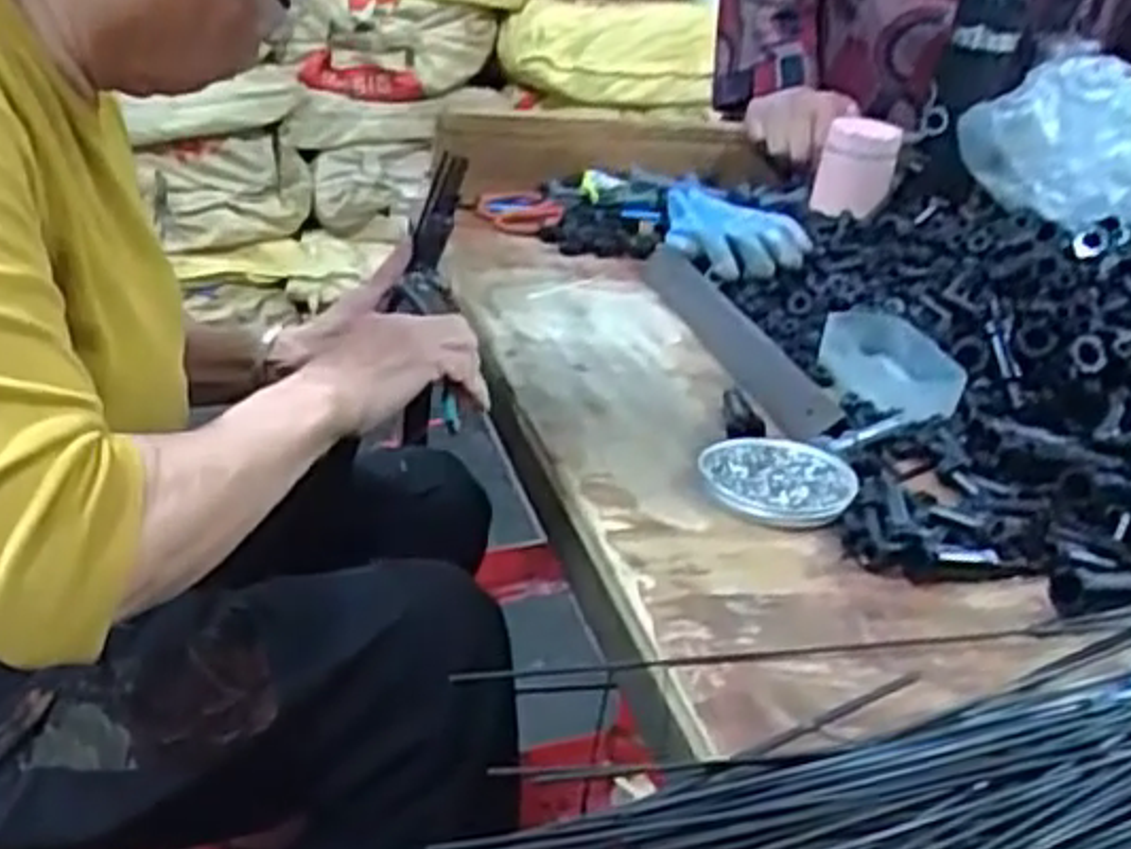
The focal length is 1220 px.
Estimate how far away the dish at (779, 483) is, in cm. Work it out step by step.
Edge pixels: (697, 459), (859, 491)
Actual size ≈ 9.9 cm
Size in the image = sqrt((859 - 697)^2 + (491 - 459)^2) = 165 px
Depth = focal length * actual size / size in the image = 1220 * 9.9 / 165 = 73.2 cm
